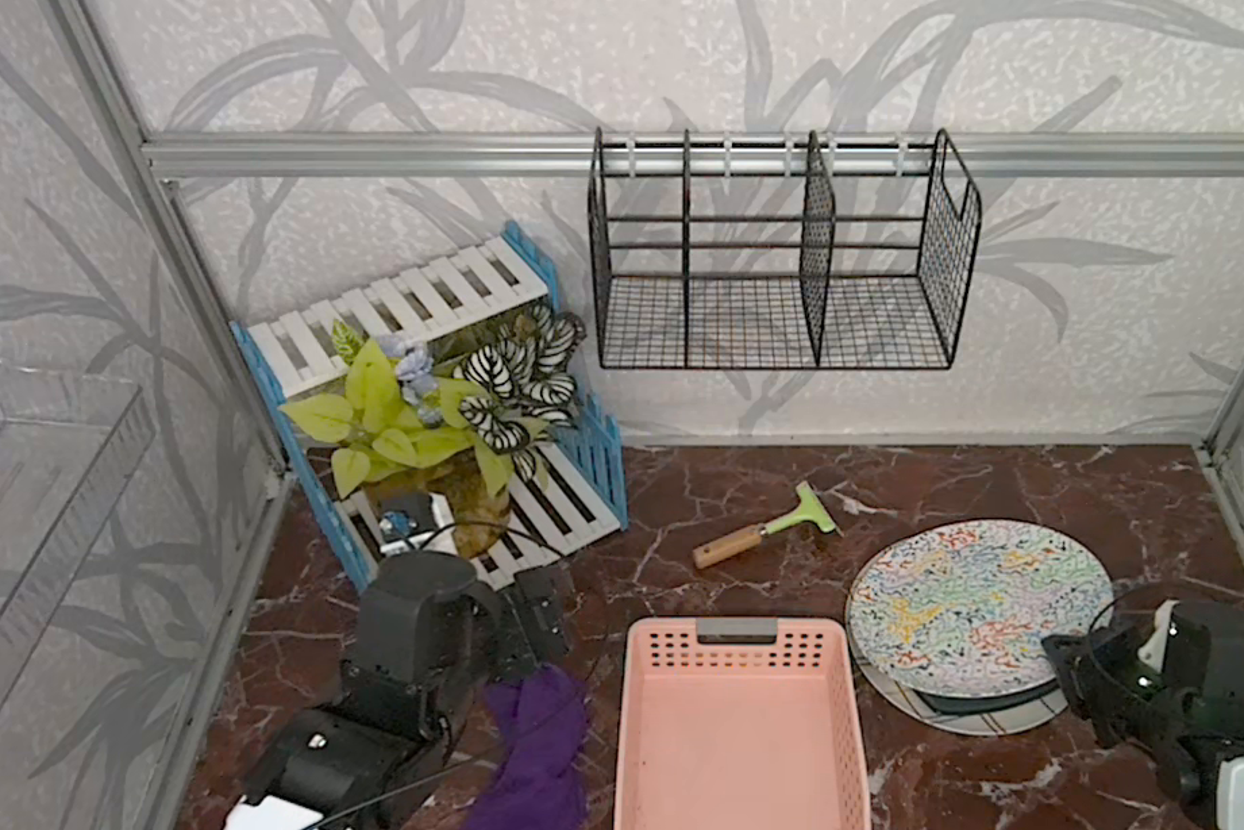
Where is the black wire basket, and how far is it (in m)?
(704, 253), 1.076 m
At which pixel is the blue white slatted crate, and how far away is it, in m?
(282, 350), 0.926 m
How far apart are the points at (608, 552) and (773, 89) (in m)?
0.513
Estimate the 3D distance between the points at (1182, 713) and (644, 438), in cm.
71.9
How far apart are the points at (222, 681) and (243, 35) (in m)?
0.626
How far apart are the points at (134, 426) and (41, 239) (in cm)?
23.5
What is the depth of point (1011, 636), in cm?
95.2
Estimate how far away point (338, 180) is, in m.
1.005
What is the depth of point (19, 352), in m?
0.827
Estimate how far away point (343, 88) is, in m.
0.933
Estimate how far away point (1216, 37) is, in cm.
89.9
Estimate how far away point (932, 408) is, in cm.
124.3
